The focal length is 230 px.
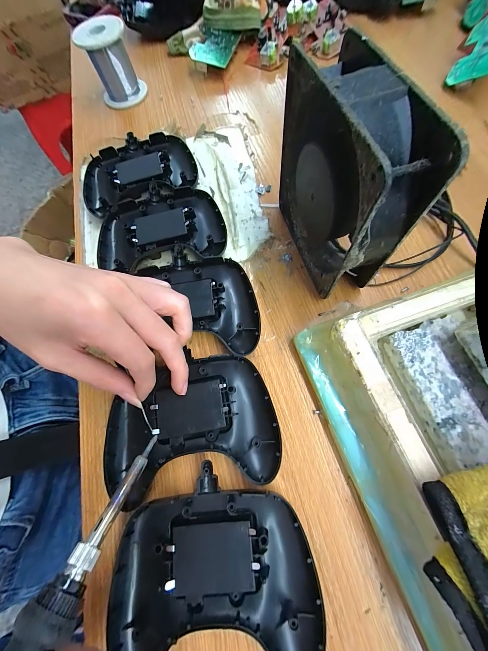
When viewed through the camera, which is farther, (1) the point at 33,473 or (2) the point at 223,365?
(1) the point at 33,473

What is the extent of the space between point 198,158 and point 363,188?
24.0cm

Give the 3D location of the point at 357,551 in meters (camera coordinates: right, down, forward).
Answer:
(0.074, 0.148, 0.153)

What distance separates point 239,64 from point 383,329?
434mm

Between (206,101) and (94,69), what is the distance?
5.62 inches

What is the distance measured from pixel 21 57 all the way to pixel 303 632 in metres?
1.352

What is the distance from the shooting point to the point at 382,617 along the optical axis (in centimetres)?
14.2

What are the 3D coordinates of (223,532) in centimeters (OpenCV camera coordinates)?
(-1.3, 13.3, 15.1)

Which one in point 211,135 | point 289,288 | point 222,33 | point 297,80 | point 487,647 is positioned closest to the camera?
point 487,647

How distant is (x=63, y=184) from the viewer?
64.0 cm

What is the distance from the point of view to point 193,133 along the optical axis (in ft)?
0.986

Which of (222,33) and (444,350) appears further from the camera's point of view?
(222,33)

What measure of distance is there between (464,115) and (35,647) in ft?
1.832

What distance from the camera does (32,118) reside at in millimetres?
879

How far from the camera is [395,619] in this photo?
0.463 feet

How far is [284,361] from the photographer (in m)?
0.197

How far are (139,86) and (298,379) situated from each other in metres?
0.461

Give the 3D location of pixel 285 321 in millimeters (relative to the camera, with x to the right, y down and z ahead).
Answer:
(37, -3, 208)

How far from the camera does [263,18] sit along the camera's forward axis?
345mm

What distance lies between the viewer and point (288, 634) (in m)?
0.136

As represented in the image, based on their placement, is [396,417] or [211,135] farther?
[211,135]

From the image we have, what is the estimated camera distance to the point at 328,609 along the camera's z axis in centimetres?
14.5

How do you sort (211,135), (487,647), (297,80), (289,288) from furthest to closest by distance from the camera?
(211,135) → (289,288) → (297,80) → (487,647)
